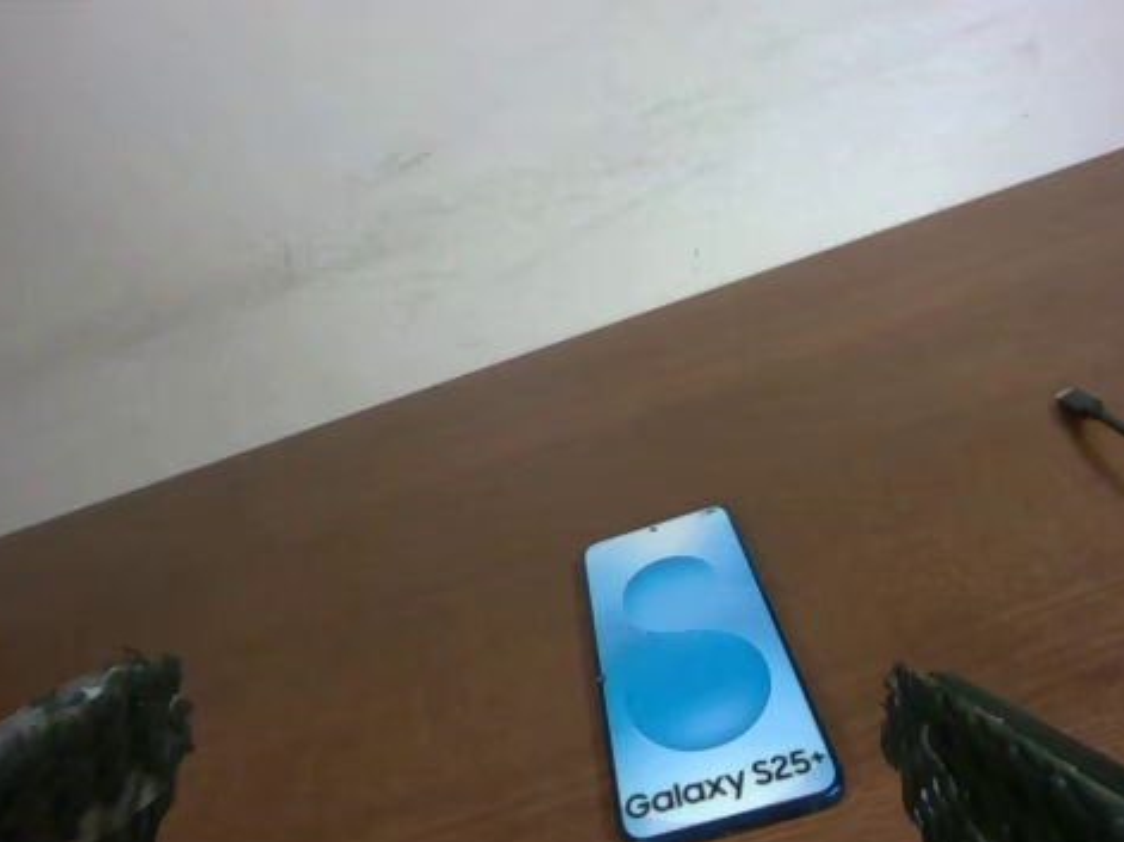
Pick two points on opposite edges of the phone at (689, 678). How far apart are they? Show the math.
Physical size ≈ 7.4 cm
Endpoints: (605, 701), (789, 652)
Size in the image = √((789 - 605)² + (701 - 652)²) = 190 px
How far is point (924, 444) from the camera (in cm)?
38.0
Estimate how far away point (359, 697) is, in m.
0.36
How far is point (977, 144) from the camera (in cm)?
58.5
